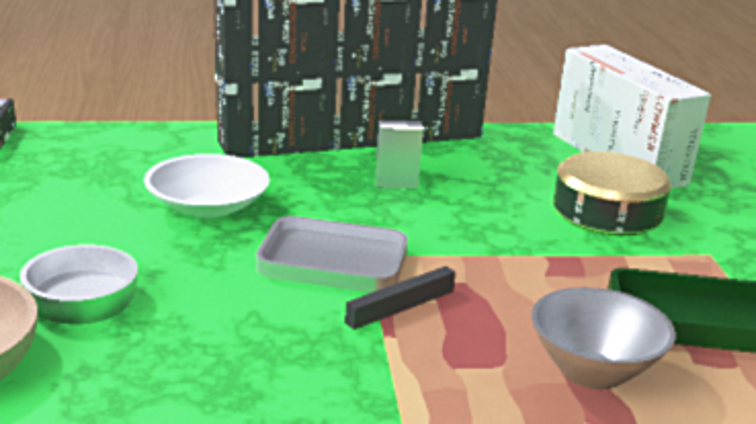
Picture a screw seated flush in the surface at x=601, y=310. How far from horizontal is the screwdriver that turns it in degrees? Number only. 31
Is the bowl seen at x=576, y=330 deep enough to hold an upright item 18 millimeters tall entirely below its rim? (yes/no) Yes
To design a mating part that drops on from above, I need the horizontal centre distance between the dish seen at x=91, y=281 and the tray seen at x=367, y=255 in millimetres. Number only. 166
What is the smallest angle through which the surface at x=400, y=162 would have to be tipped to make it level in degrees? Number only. 90
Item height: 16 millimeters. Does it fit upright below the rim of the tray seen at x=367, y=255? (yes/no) No
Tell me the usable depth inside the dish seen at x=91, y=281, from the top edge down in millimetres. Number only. 15
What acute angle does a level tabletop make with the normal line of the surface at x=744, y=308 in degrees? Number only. 88
